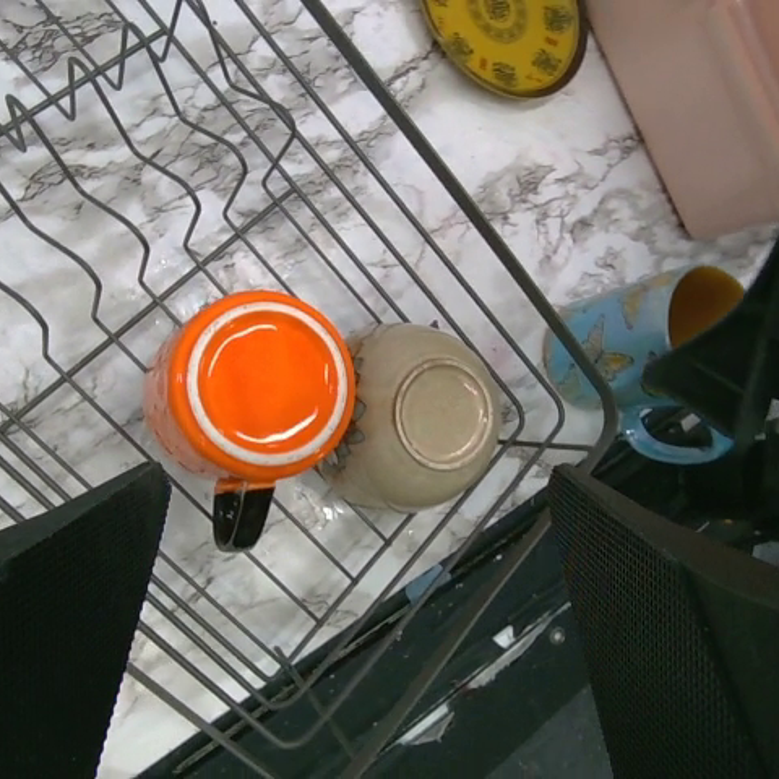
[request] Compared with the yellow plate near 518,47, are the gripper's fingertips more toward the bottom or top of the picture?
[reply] The gripper's fingertips are closer to the bottom edge than the yellow plate near 518,47.
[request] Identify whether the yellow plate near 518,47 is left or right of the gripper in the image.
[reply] That's right.
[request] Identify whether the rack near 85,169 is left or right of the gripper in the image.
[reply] That's left.
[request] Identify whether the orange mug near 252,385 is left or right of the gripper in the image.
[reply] That's left.
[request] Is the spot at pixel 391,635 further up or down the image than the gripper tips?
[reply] The spot at pixel 391,635 is further down in the image.
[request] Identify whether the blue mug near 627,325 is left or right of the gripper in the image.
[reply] That's right.
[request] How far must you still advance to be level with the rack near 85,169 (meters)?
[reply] Still 0.237m.
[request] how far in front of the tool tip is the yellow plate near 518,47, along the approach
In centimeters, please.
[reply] 42.7cm forward.
